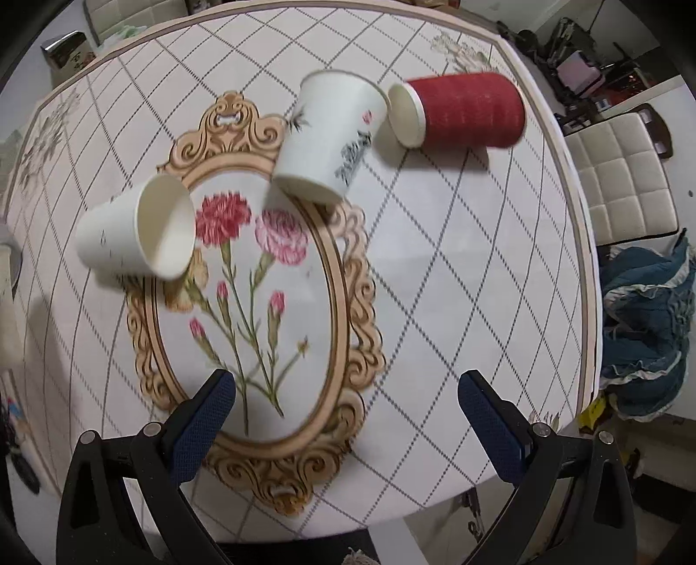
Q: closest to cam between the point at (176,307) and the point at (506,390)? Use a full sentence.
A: Between the point at (176,307) and the point at (506,390), the one more in the foreground is the point at (176,307).
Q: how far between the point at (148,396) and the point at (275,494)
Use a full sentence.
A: From the point at (148,396) to the point at (275,494) it is 0.145 metres.
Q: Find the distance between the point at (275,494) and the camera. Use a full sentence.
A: The point at (275,494) lies at roughly 0.192 metres from the camera.
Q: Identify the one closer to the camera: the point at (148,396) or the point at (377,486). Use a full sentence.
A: When the point at (148,396) and the point at (377,486) are compared by distance to the camera, the closer is the point at (148,396).
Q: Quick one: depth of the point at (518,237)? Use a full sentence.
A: Seen from the camera, the point at (518,237) lies at a depth of 0.239 metres.
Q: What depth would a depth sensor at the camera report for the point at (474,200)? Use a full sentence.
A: The camera is separated from the point at (474,200) by 0.229 metres.
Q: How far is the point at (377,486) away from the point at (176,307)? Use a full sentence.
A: From the point at (377,486) to the point at (176,307) it is 0.240 metres.
